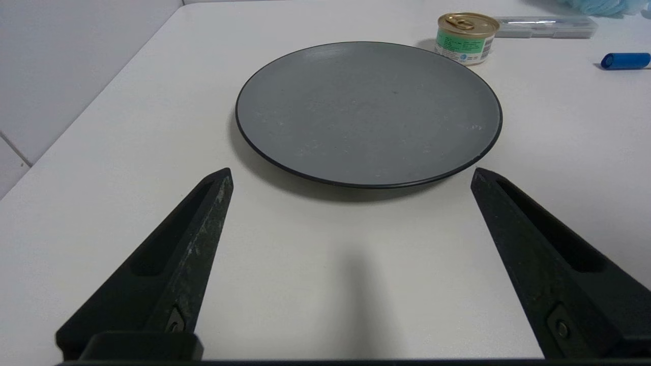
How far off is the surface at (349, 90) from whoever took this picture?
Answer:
12.7 in
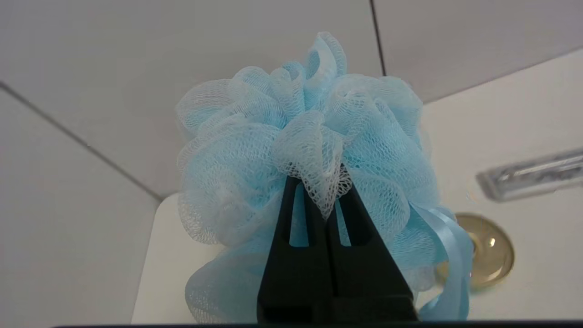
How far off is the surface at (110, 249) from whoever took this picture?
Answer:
15.3 in
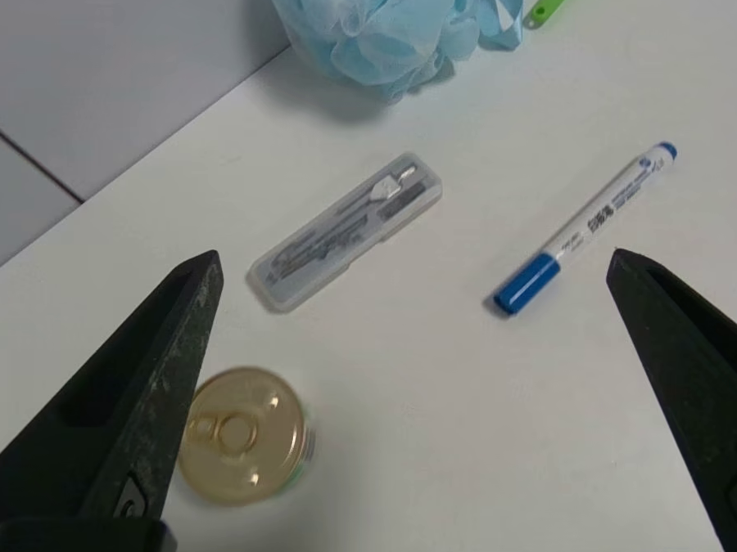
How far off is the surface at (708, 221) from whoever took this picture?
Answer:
12.1 in
